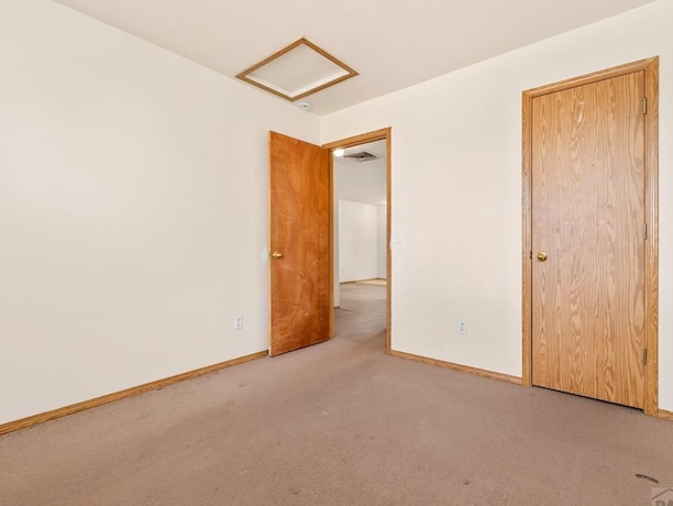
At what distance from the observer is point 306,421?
1958mm

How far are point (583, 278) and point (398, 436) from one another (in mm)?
1646

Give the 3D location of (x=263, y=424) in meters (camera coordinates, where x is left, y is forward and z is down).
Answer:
(0.43, 1.94, 1.00)

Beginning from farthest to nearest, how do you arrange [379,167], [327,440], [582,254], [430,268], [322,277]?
[379,167]
[322,277]
[430,268]
[582,254]
[327,440]

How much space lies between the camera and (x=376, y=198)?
924 centimetres

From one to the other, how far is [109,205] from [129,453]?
1532 millimetres

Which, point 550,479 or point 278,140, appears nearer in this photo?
point 550,479

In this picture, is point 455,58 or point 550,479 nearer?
point 550,479

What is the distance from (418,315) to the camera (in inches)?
119

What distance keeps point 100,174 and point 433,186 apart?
2540 millimetres

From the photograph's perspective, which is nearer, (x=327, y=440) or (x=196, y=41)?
(x=327, y=440)

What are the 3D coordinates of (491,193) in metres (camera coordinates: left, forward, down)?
(-1.24, 2.60, -0.48)

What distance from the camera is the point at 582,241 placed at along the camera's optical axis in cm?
223

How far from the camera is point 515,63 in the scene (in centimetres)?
247

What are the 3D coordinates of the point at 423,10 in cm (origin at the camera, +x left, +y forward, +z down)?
(-55, 206, -153)

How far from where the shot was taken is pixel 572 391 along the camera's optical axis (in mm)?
2266

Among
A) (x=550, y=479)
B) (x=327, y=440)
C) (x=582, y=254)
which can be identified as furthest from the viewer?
(x=582, y=254)

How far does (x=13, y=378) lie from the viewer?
1.91 m

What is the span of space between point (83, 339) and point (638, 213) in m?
3.62

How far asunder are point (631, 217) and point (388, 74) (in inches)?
82.3

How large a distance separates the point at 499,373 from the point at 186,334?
2.49m

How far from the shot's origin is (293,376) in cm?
266

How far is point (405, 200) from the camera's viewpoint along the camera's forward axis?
10.2ft
